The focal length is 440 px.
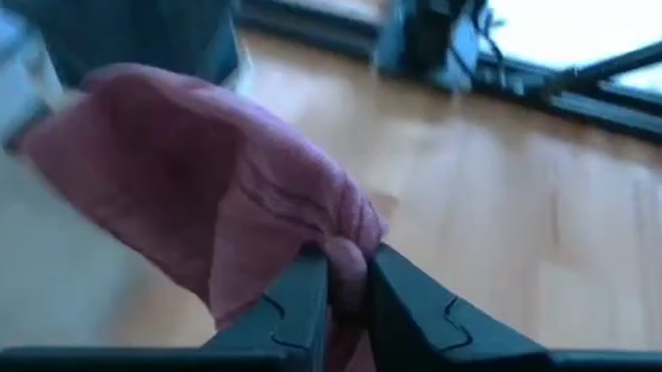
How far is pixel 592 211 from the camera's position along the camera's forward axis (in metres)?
0.467

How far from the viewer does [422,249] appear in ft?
1.389

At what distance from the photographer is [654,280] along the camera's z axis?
0.427m

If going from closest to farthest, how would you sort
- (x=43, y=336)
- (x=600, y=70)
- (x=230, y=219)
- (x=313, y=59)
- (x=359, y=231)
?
(x=359, y=231)
(x=230, y=219)
(x=43, y=336)
(x=600, y=70)
(x=313, y=59)

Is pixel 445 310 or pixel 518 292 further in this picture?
pixel 518 292

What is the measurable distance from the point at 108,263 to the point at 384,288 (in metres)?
0.369

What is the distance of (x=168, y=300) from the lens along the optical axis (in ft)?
1.213

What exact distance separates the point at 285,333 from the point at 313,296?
1.4cm

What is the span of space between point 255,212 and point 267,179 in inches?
0.42

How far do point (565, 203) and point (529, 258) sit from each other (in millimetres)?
88

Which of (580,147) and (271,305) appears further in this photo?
(580,147)

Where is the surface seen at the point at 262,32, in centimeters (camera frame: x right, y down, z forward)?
(-9.6, -21.2, 60.0)

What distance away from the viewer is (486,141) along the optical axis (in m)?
0.513

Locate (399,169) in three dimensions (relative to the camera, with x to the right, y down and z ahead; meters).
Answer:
(0.073, -0.017, 0.477)

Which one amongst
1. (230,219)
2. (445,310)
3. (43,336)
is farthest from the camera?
(43,336)

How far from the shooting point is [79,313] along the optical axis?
1.157 ft

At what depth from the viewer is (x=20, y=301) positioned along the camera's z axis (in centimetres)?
35.2

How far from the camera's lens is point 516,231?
444 millimetres

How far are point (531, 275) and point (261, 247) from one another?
1.200 ft

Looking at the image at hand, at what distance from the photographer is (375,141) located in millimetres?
499

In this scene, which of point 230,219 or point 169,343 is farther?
point 169,343

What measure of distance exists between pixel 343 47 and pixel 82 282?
41.1 centimetres

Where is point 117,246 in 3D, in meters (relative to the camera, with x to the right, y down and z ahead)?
(-0.199, 0.056, 0.392)
